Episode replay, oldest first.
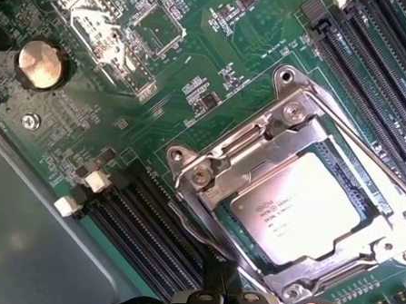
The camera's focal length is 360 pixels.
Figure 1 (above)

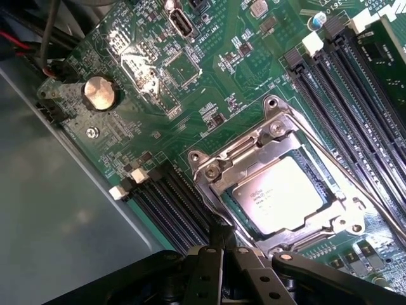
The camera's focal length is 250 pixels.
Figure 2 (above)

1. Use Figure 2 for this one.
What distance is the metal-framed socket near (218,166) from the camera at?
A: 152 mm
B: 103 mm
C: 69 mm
A
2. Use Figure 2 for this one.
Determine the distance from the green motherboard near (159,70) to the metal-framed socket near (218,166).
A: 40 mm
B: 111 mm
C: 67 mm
C
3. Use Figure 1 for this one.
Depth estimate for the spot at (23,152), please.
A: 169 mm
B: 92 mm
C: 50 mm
A
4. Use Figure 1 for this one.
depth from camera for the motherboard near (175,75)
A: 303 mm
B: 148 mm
B
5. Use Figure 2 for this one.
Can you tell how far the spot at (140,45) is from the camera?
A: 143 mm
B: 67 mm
A
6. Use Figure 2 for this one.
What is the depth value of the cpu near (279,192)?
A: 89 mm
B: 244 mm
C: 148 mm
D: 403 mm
C
